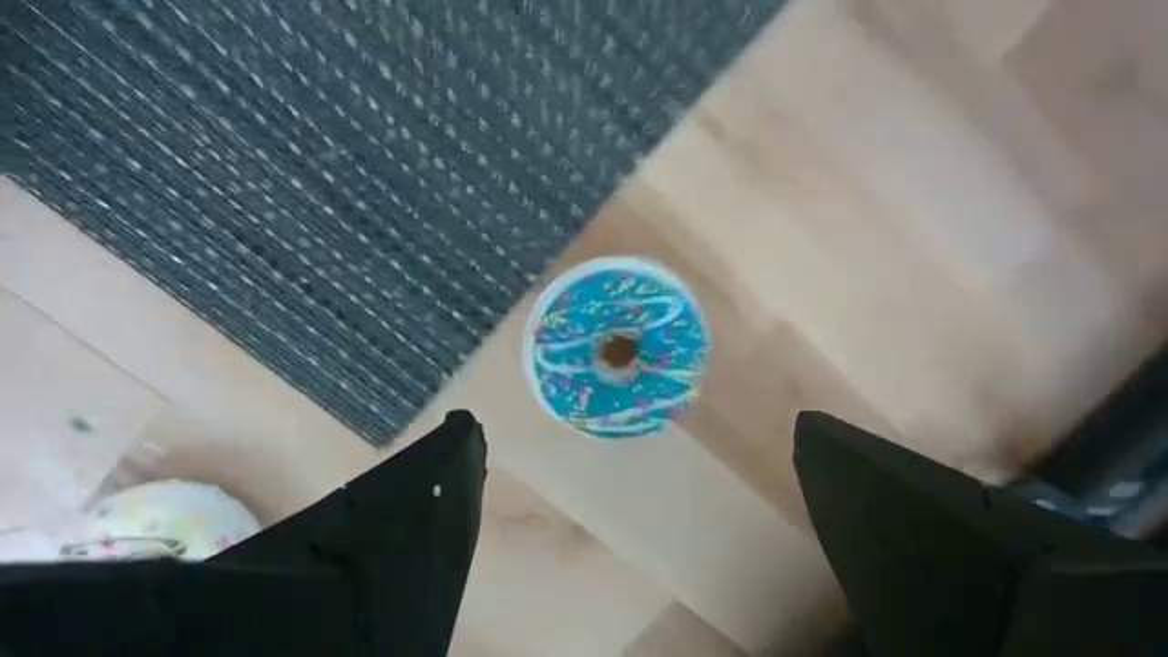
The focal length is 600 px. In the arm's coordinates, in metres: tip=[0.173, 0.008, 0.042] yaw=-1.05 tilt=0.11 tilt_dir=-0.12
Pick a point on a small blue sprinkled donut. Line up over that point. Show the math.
Small blue sprinkled donut: pixel (614, 351)
Spot straight below the gripper: (616, 352)
Gap right in the image ~ -0.001 m
Gap up in the image ~ 0.000 m
Image right, in the arm's axes = (cos(yaw), sin(yaw)) = (cos(-1.05), sin(-1.05)) = (0.498, -0.867)
Image up, in the arm's axes = (-sin(yaw), cos(yaw)) = (0.867, 0.498)
Move = gap right * image right + gap up * image up = -0.001 * (0.498, -0.867) + 0.000 * (0.867, 0.498) = (0.000, 0.001) m
New position = tip + move = (0.173, 0.008) + (0.000, 0.001) = (0.173, 0.009) m
Distance to move = sqrt(0.000**2 + 0.001**2) = 0.001 m
Lined up to begin with (within 0.02 m)? 0.001 < 0.02, so yes
